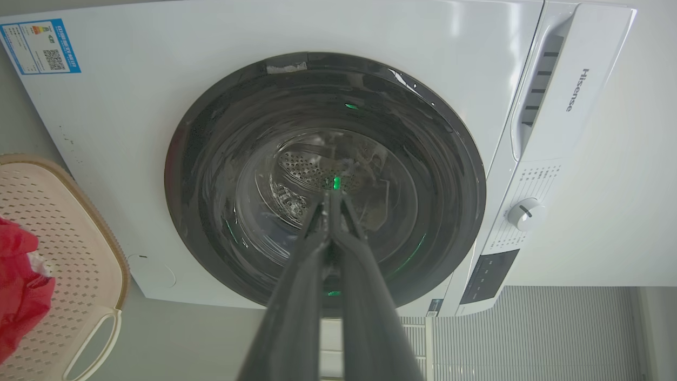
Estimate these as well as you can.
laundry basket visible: yes
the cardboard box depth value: not visible
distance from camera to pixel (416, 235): 46 centimetres
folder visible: no
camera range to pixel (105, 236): 41 centimetres
